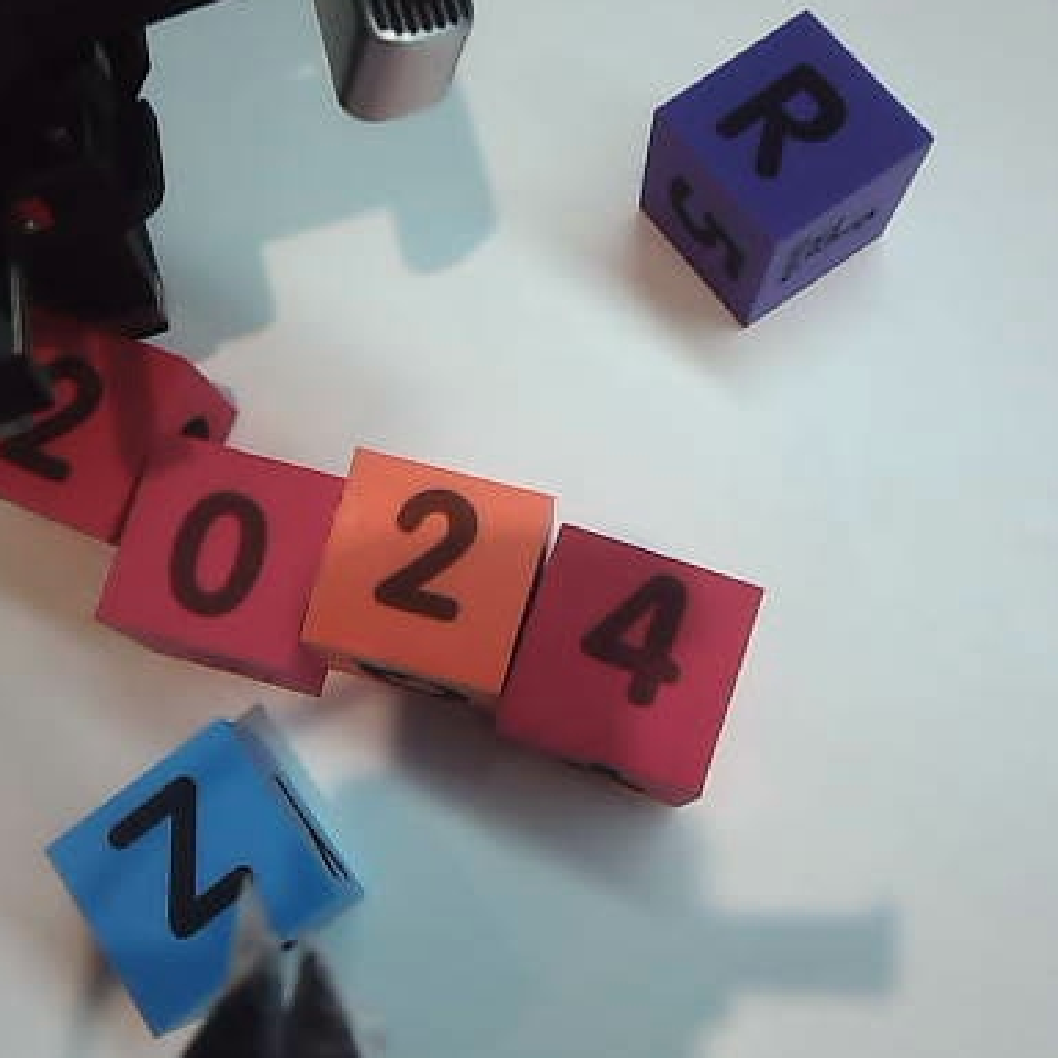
Q: Turned a quarter turn clockwise, would the blue block at x=216, y=822 sit above the orange block at x=431, y=555 in the picture?
A: yes
Q: Tapping the blue block at x=216, y=822 on its right side as the camera sees it: will that move the blue block at x=216, y=822 away from the orange block at x=431, y=555?
A: yes
Q: Would turning the camera right reduce the error in centring the purple cube at x=786, y=155?
A: yes
Q: If every pixel's y were replaced by height minus y, which side would the purple cube at x=786, y=155 land on, right or left?
A: right
